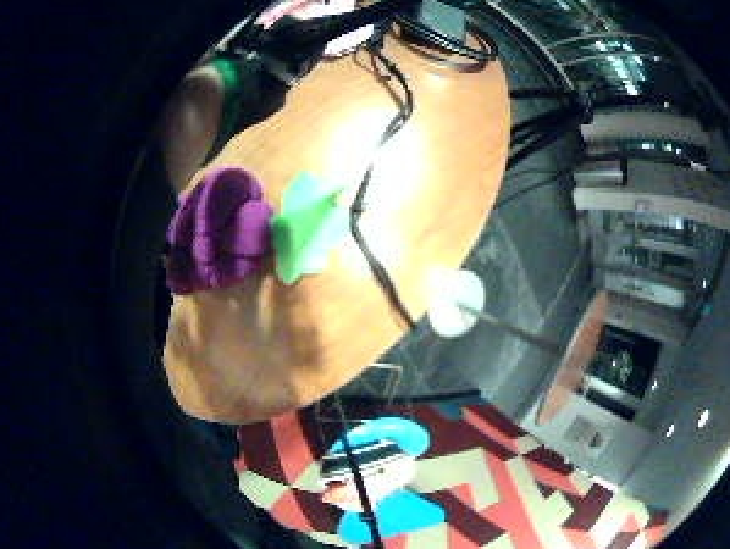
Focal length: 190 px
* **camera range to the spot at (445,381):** 160.7 cm
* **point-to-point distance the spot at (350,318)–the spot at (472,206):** 16.7 cm
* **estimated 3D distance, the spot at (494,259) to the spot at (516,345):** 133.7 cm
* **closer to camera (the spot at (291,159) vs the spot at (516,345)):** The spot at (291,159)
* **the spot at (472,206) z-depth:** 16.6 cm
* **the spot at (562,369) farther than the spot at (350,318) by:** 16.9 cm
